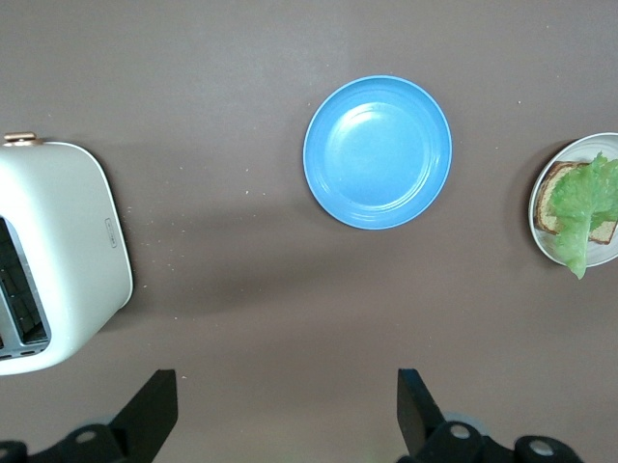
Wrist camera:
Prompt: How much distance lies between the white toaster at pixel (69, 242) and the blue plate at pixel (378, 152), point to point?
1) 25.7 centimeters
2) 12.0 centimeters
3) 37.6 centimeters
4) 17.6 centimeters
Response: 3

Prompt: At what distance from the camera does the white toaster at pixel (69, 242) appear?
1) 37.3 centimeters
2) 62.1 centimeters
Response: 1

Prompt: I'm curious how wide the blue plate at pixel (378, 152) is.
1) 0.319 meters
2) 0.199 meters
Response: 2

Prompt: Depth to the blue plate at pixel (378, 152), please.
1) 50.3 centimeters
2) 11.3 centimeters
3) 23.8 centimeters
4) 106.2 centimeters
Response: 1

